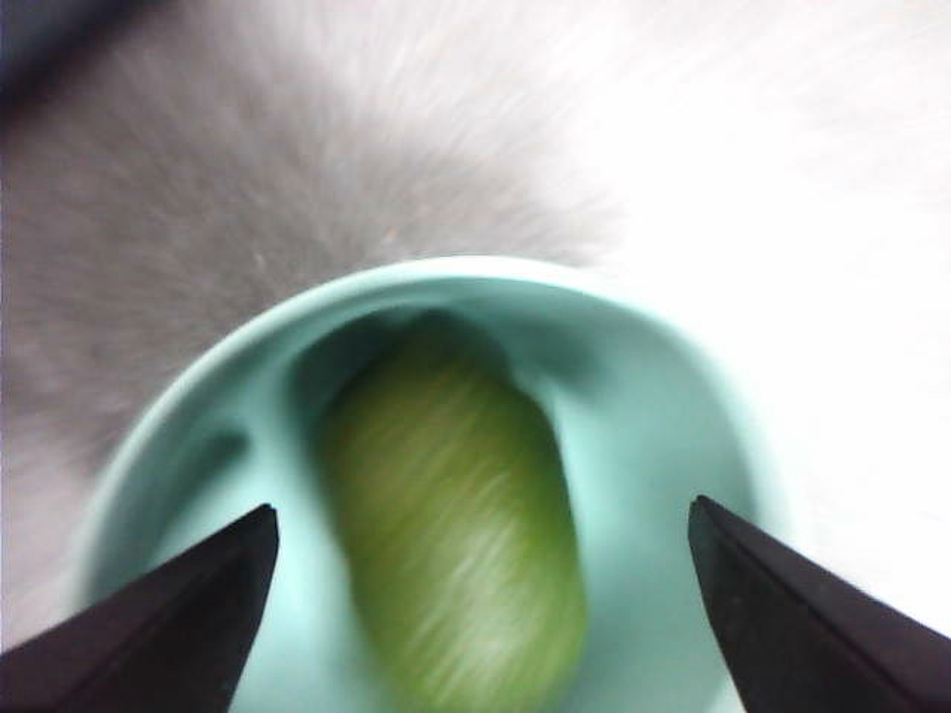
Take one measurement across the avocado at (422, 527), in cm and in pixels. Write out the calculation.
True span ~ 4.6 cm
Edge pixels: (340, 545), (568, 496)
Apparent span = sqrt((568 - 340)**2 + (545 - 496)**2) = 233 px
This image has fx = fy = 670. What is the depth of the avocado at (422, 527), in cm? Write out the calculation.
Depth = focal length * true span / apparent span = 670 * 4.6 / 233 = 13.2 cm
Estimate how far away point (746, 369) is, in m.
0.181
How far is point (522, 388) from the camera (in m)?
0.142
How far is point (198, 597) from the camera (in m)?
0.094
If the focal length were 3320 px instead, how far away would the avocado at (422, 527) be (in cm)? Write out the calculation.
Depth = focal length * true span / apparent span = 3320 * 4.6 / 233 = 65.5 cm
